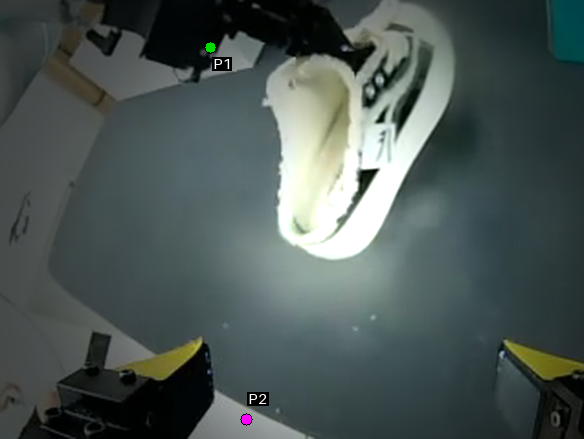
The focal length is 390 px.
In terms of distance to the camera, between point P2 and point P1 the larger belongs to point P2.
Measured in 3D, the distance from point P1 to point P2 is 1143 mm.
